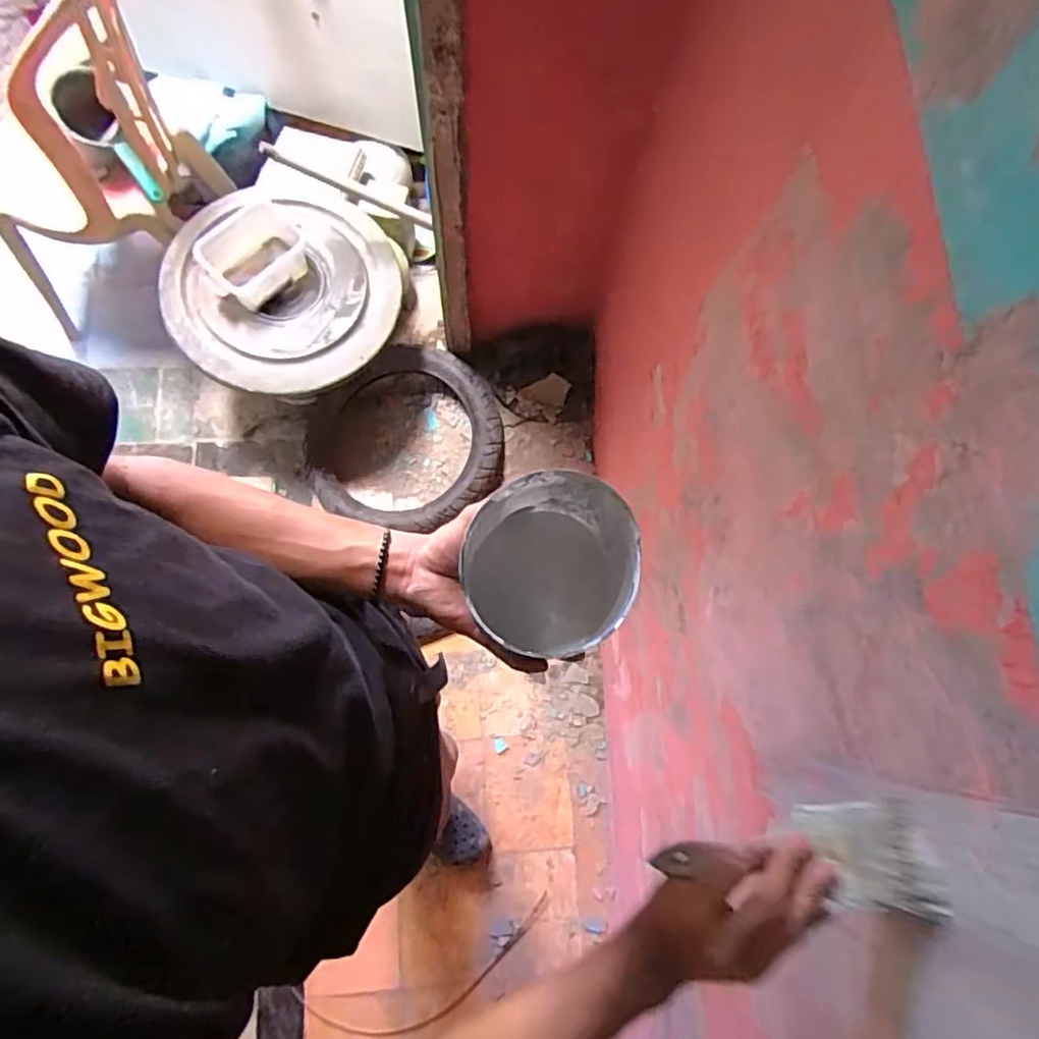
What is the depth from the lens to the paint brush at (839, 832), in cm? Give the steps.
Edges: (648, 859), (951, 903)
True span across the view ≈ 22.2 cm
Apparent span = √((951 - 648)² + (903 - 859)²) = 306 px
Focal length ≈ 650 px
Distance = focal length · true span / apparent span = 650 · 22.2 / 306 = 47.2 cm
